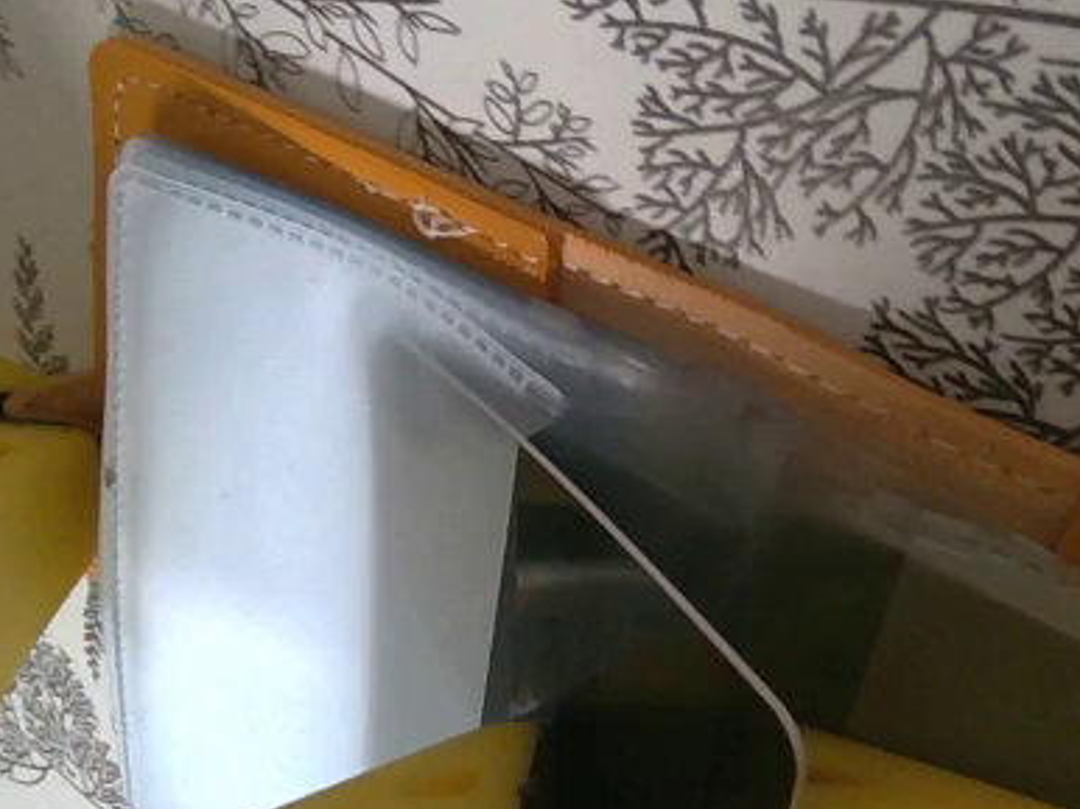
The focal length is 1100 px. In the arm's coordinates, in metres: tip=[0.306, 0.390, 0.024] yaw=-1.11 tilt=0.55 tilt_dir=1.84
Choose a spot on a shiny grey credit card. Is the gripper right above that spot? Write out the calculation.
Shiny grey credit card: pixel (633, 620)
Going straight down, the gripper lands at: (640, 768)
Error right in the picture ≈ 0.000 m
Error up in the picture ≈ 0.015 m
Picture right, in the arm's axes = (cos(yaw), sin(yaw)) = (cos(-1.11), sin(-1.11)) = (0.445, -0.896)
Picture up, in the arm's axes = (-sin(yaw), cos(yaw)) = (0.896, 0.445)
Move = error right * picture right + error up * picture up = 0.000 * (0.445, -0.896) + 0.015 * (0.896, 0.445) = (0.013, 0.007) m
New position = tip + move = (0.306, 0.390) + (0.013, 0.007) = (0.319, 0.397) m
Distance to move = sqrt(0.013^2 + 0.007^2) = 0.015 m
Lined up (within 0.02 m)? 0.015 < 0.02, so yes
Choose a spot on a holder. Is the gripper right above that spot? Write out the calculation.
Holder: pixel (899, 415)
Going straight down, the gripper lands at: (640, 768)
Error right in the picture ≈ 0.017 m
Error up in the picture ≈ 0.033 m
Picture right, in the arm's axes = (cos(yaw), sin(yaw)) = (cos(-1.11), sin(-1.11)) = (0.445, -0.896)
Picture up, in the arm's axes = (-sin(yaw), cos(yaw)) = (0.896, 0.445)
Move = error right * picture right + error up * picture up = 0.017 * (0.445, -0.896) + 0.033 * (0.896, 0.445) = (0.037, -0.001) m
New position = tip + move = (0.306, 0.390) + (0.037, -0.001) = (0.343, 0.389) m
Distance to move = sqrt(0.037^2 + (-0.001)^2) = 0.037 m
Lined up (within 0.02 m)? 0.037 >= 0.02, so no
